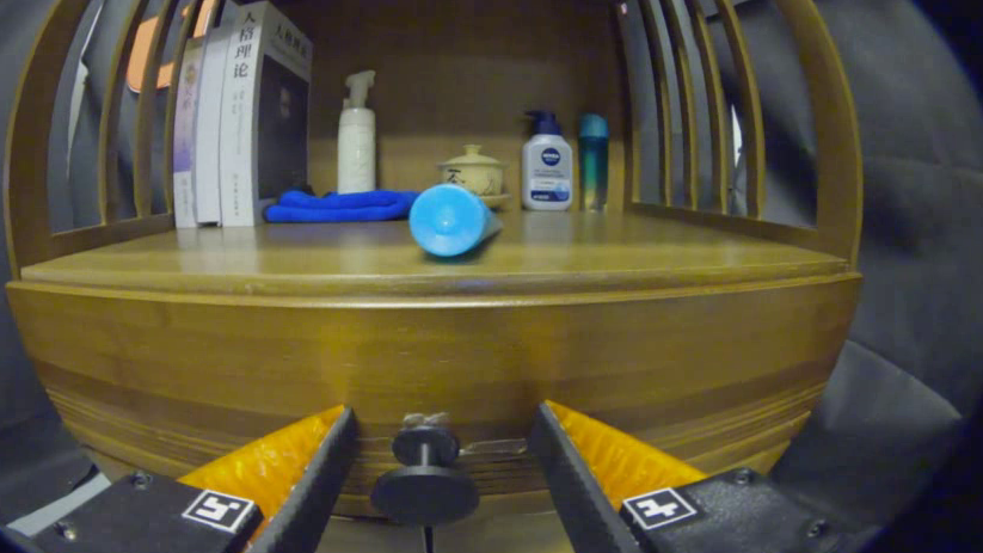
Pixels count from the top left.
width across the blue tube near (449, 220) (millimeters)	33
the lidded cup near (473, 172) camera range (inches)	15.4
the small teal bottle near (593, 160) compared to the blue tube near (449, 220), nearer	blue tube
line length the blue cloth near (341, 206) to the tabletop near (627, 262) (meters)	0.257
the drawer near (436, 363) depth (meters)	0.131
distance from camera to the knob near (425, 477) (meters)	0.102
